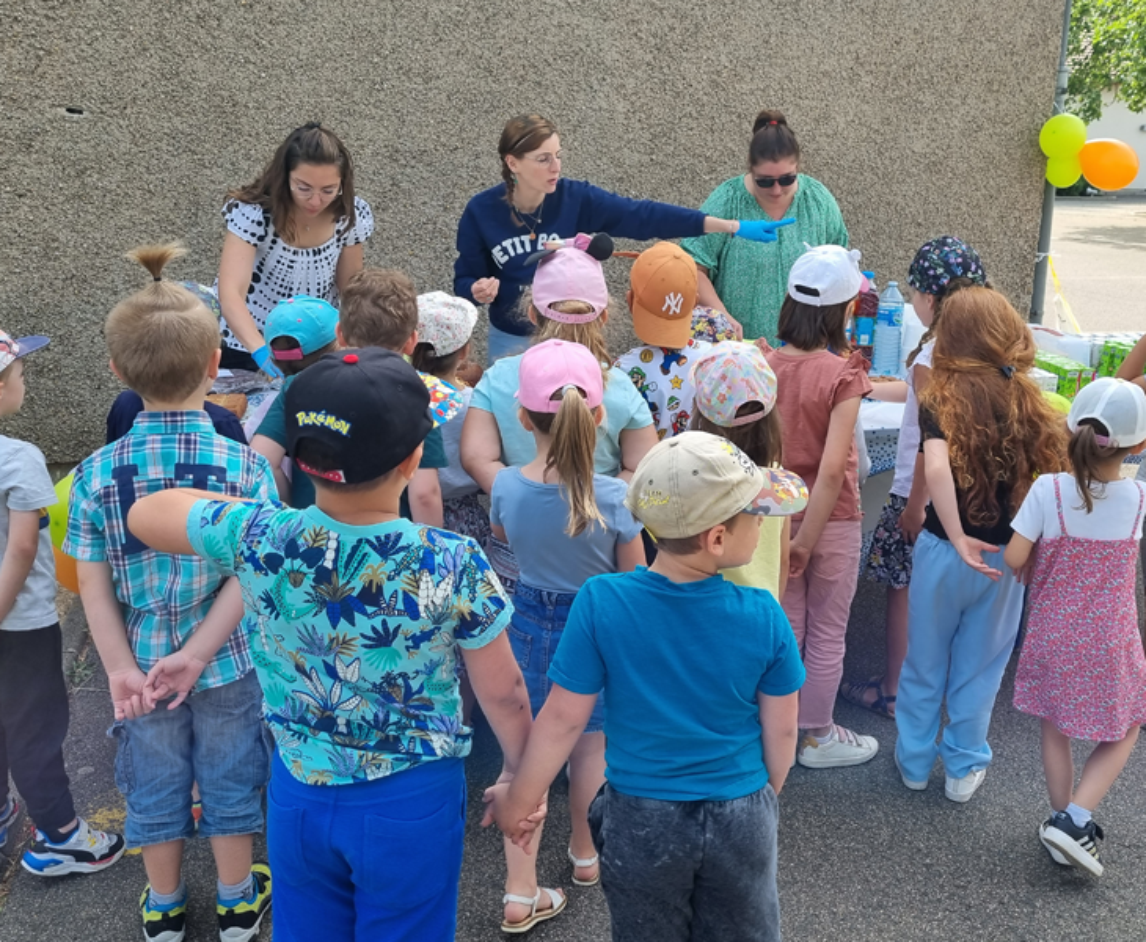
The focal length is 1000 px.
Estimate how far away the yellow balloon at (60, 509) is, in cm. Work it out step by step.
Edges: (70, 471), (59, 549)
Actual size: about 22.1 cm
Size in the image = sqrt((70 - 59)^2 + (549 - 471)^2) = 79 px
Distance from the camera = focal length * actual size / size in the image = 1000 * 22.1 / 79 = 279.7 cm
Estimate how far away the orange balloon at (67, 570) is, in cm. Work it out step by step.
Edges: (54, 546), (78, 594)
Actual size: about 15.4 cm
Size in the image = sqrt((78 - 54)^2 + (594 - 546)^2) = 54 px
Distance from the camera = focal length * actual size / size in the image = 1000 * 15.4 / 54 = 285.2 cm
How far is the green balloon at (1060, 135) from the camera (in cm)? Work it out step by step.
Edges: (1039, 135), (1087, 135)
Actual size: about 30.4 cm
Size in the image = 1087 - 1039 = 48 px
Distance from the camera = focal length * actual size / size in the image = 1000 * 30.4 / 48 = 633.3 cm
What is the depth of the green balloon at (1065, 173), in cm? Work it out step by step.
Edges: (1045, 172), (1081, 172)
Actual size: about 23.0 cm
Size in the image = 1081 - 1045 = 36 px
Distance from the camera = focal length * actual size / size in the image = 1000 * 23.0 / 36 = 638.9 cm
